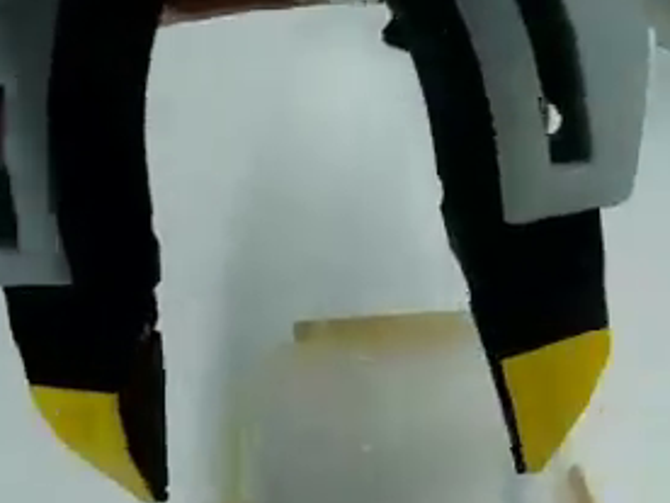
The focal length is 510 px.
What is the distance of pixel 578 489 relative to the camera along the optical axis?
0.19 m

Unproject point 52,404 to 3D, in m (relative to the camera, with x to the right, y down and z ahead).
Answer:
(-0.058, 0.027, 0.089)

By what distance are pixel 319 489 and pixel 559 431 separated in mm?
138

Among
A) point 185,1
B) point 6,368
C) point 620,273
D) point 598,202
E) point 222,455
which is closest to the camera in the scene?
point 598,202

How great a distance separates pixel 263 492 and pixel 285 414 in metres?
0.04

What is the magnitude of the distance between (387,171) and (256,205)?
0.286ft

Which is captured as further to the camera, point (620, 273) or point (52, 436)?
point (620, 273)

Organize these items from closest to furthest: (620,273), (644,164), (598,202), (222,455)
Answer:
(598,202) < (222,455) < (620,273) < (644,164)

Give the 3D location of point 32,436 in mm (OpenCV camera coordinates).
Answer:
(-163, 85, 225)

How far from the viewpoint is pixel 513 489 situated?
0.20m

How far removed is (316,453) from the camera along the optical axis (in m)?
0.21

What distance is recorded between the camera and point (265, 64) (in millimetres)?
457

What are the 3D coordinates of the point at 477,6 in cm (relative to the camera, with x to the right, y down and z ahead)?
(1.7, -3.3, 5.9)

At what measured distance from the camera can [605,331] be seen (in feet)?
0.27

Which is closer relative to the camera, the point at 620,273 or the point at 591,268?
the point at 591,268

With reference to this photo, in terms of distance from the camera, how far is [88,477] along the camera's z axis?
0.21 meters

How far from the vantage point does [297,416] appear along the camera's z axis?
0.738 feet

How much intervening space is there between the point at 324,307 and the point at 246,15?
0.44m

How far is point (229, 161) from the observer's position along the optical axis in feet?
1.17

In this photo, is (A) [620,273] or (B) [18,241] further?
(A) [620,273]

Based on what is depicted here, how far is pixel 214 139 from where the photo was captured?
37.7 centimetres

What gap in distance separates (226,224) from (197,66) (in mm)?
239

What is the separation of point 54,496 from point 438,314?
21.6 centimetres
